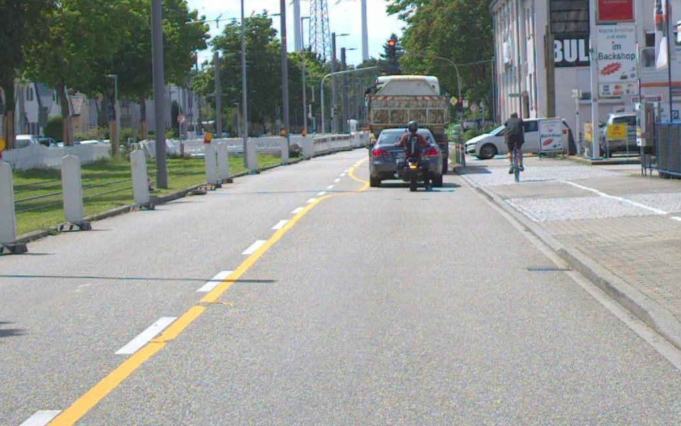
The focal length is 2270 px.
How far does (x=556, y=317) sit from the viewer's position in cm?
1778

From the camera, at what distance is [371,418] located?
11.5 meters

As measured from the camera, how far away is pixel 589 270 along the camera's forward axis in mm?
23675

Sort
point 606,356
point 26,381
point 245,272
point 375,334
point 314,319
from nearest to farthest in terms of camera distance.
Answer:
1. point 26,381
2. point 606,356
3. point 375,334
4. point 314,319
5. point 245,272

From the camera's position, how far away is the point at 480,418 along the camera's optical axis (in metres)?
11.5

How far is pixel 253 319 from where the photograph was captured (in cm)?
1748

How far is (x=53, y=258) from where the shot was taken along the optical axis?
27953 mm

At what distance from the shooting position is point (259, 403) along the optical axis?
12.1 m

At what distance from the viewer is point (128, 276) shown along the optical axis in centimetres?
2319

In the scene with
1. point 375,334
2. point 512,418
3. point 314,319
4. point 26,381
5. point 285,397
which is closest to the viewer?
point 512,418

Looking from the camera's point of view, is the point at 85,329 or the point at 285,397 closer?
the point at 285,397

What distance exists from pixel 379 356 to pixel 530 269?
9.11 m

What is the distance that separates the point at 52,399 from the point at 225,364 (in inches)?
74.1

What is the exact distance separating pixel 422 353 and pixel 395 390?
221 centimetres

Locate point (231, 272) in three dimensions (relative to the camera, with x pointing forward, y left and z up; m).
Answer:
(23.44, 1.12, -0.60)

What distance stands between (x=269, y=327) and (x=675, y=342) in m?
3.02

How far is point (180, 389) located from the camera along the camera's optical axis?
12.9 m

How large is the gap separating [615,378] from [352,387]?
5.46 feet

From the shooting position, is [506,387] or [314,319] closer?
[506,387]

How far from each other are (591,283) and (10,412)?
1043 centimetres

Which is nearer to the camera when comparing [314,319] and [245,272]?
[314,319]

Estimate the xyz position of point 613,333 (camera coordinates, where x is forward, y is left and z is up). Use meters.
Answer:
(16.28, -1.97, -0.86)

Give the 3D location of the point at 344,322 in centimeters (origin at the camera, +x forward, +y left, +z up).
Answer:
(1730, -3, -83)
